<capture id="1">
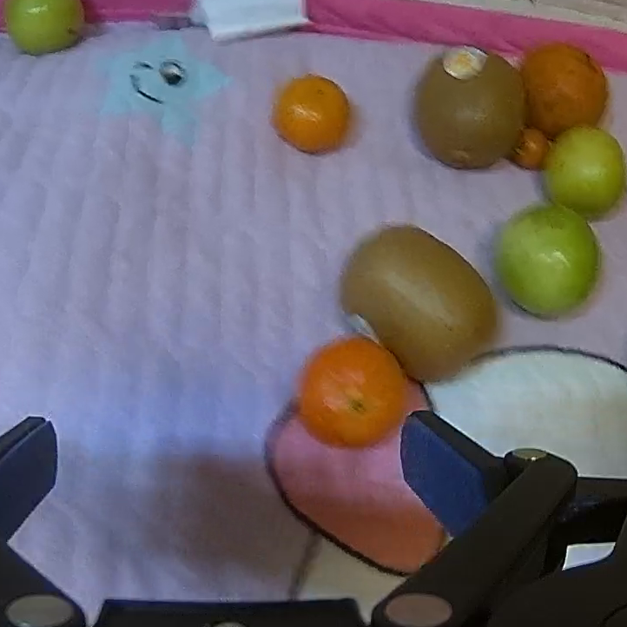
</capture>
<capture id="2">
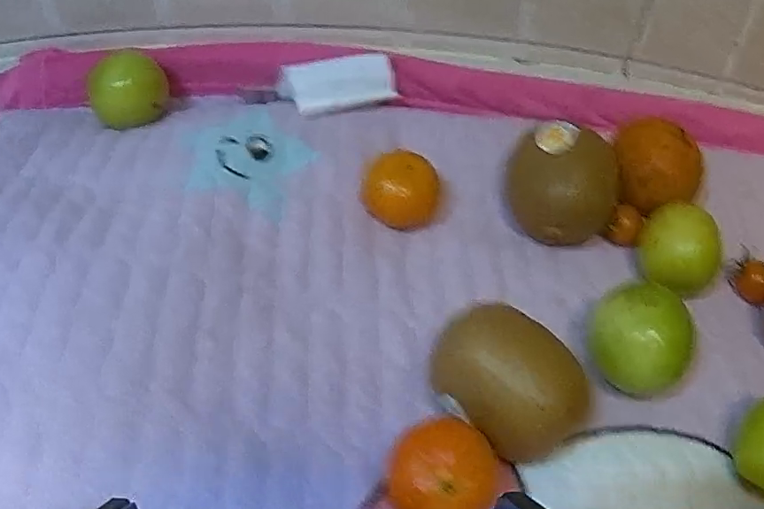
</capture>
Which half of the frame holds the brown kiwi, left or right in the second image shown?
right
